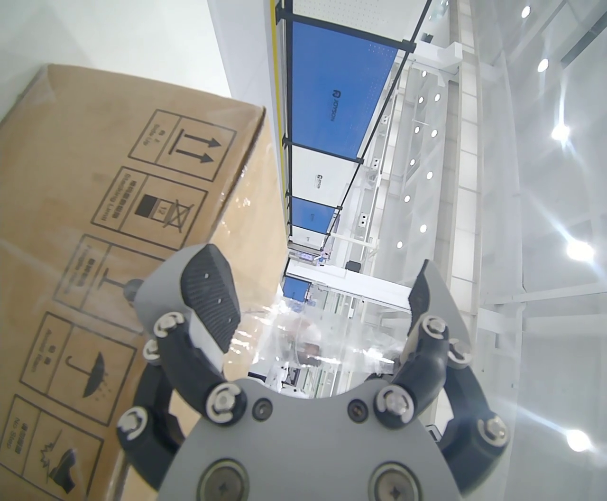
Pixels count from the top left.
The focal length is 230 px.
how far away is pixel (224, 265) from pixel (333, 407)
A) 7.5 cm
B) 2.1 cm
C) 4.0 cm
A

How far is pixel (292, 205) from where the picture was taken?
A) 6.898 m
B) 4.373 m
B

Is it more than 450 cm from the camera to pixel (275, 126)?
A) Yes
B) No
B

